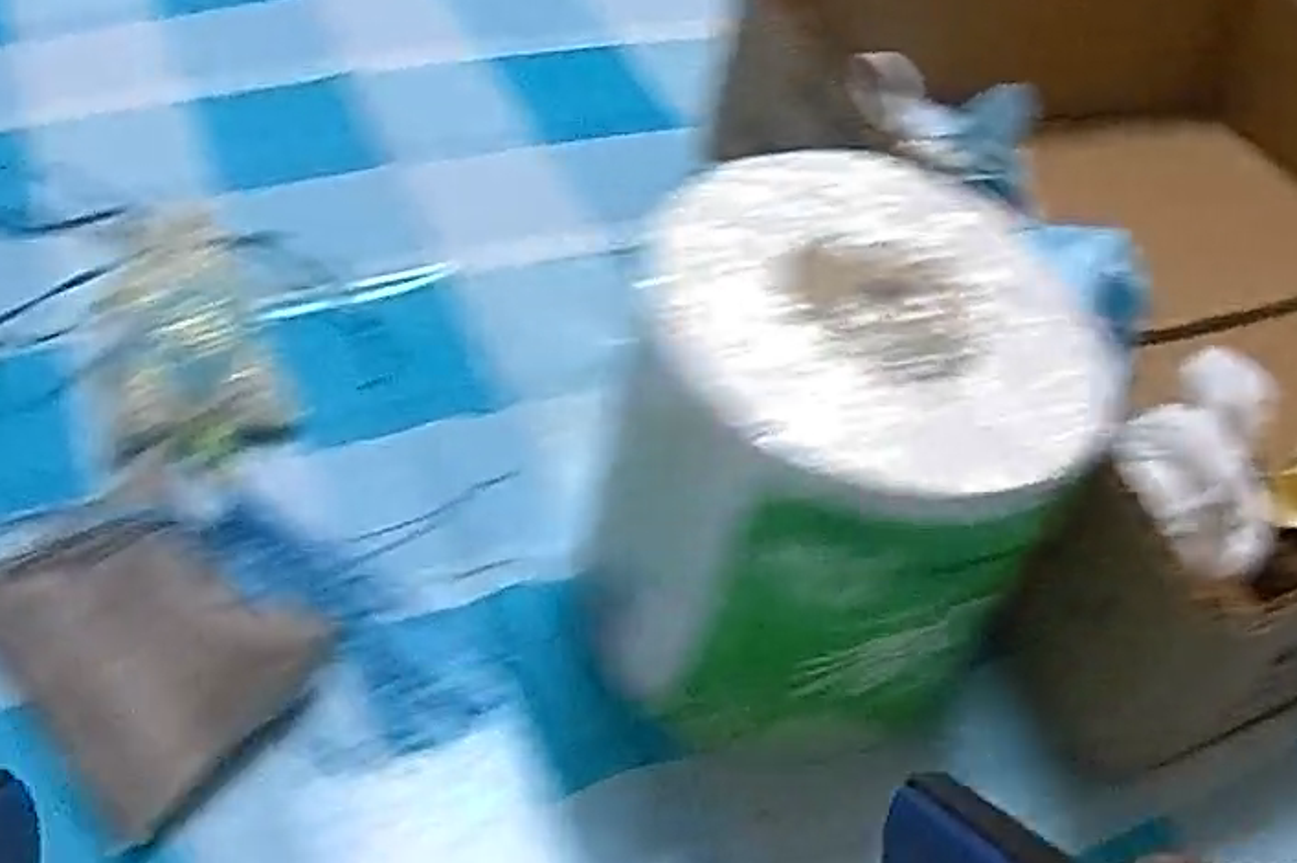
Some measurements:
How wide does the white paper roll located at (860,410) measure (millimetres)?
85 mm

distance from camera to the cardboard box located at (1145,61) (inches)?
18.4 in

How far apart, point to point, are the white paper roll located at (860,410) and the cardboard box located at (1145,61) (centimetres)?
33.2 cm

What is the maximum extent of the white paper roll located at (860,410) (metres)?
0.126 m

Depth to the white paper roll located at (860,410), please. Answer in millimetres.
238 mm

